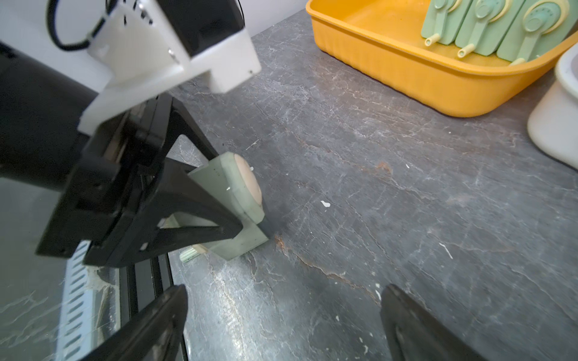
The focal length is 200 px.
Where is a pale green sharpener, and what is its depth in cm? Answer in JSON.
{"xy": [436, 21], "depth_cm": 30.6}
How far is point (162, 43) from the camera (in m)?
0.092
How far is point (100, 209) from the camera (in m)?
0.095
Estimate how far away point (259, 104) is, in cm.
36.3
